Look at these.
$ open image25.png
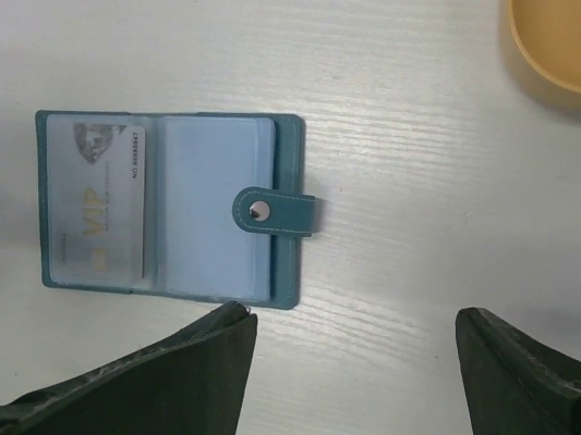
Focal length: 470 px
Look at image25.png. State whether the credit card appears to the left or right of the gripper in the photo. Left
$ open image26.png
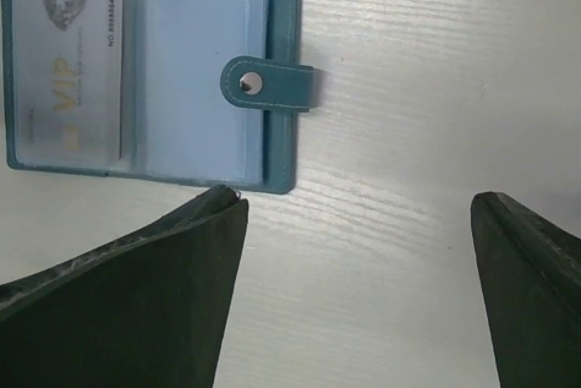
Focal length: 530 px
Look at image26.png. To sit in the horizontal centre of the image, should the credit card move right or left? Right
